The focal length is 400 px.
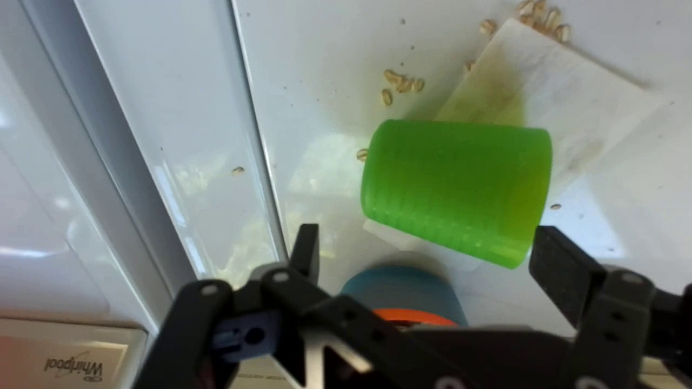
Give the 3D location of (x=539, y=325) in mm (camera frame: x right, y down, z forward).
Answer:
(164, 112, 343)

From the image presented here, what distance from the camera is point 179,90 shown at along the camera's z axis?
9.63 inches

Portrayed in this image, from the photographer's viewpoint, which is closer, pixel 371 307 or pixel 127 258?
pixel 371 307

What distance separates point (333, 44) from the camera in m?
0.216

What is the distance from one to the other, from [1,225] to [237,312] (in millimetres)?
357

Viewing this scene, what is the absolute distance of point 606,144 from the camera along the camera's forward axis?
0.759ft

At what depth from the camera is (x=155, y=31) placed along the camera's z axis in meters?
0.223

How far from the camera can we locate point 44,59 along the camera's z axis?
0.892 ft

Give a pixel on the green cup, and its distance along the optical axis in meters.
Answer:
(454, 189), 0.182 meters

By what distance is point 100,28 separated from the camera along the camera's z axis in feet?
0.740

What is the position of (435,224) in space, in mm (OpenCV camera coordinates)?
(42, 14, 193)

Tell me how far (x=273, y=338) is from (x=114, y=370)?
37.4cm

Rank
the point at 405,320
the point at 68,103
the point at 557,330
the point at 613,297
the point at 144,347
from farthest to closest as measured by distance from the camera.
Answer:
the point at 144,347 → the point at 557,330 → the point at 68,103 → the point at 405,320 → the point at 613,297

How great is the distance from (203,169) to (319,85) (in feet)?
0.356

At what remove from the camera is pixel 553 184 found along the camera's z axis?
25.2 cm

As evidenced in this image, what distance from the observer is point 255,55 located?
0.226 m

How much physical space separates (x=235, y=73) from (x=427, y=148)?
12.5 cm

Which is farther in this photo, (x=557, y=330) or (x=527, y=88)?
(x=557, y=330)
